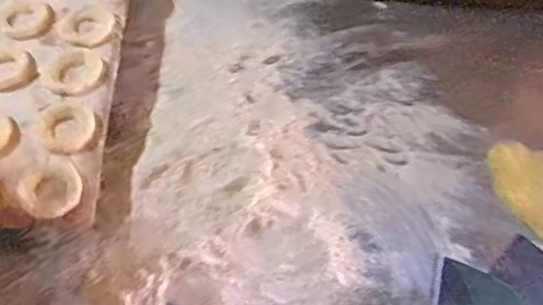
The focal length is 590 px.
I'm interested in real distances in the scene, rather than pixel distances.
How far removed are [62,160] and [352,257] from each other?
0.332m

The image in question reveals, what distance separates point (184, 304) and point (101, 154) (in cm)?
19.3

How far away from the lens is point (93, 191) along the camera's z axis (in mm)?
667

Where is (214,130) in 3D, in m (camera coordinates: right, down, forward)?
(-0.068, -0.027, 0.719)

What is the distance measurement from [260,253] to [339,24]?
371mm

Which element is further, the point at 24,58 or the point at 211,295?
the point at 24,58

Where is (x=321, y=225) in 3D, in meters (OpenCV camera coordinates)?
(0.056, 0.080, 0.656)

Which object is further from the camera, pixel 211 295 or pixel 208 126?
pixel 208 126

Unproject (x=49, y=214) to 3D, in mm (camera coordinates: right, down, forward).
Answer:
(-226, 62, 631)

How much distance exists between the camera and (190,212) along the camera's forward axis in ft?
2.186

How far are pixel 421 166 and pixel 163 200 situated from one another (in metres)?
0.306

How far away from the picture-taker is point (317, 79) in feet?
2.588

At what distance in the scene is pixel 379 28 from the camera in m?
0.838

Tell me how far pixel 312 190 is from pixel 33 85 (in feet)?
1.135

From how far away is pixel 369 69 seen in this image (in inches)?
31.46

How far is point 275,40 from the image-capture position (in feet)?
2.670

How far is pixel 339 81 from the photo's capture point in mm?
787

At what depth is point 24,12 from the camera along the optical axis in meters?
0.759

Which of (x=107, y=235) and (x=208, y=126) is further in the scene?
(x=208, y=126)

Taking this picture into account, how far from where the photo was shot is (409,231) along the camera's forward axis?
0.668 metres

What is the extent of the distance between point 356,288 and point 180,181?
22.9 cm
